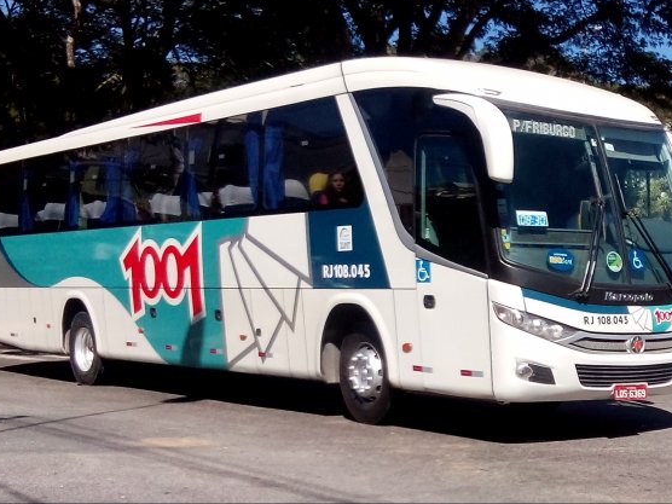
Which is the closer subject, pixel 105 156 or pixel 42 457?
pixel 42 457

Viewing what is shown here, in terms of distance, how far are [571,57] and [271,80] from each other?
14.8 metres

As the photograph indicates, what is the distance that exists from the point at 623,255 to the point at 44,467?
531 centimetres

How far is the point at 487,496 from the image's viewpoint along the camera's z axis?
825 cm

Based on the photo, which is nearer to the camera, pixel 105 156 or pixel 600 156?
pixel 600 156

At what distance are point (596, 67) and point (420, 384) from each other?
16883 mm

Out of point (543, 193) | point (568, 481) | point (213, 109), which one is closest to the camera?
point (568, 481)

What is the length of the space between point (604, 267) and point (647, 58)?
16.4 meters

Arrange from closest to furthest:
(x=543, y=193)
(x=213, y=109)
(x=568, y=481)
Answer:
1. (x=568, y=481)
2. (x=543, y=193)
3. (x=213, y=109)

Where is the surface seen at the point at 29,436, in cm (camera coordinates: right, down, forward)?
(-285, 172, 1108)

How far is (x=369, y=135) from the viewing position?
11523 mm

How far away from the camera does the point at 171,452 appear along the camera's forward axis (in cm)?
1027

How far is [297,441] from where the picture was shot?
10889 millimetres

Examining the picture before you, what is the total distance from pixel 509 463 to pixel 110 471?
3160 mm

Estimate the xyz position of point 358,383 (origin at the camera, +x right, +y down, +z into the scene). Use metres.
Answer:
(0.22, 1.32, 11.92)

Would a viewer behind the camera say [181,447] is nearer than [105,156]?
Yes

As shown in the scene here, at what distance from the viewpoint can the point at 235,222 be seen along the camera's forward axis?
13474 millimetres

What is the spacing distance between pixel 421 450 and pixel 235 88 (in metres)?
5.35

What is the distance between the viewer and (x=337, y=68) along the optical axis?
39.5 feet

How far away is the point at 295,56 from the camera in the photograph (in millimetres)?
26858

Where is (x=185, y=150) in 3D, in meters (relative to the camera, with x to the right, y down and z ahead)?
(-1.83, -1.24, 14.48)

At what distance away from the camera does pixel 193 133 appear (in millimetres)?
14357

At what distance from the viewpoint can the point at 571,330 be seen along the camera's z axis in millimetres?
10232
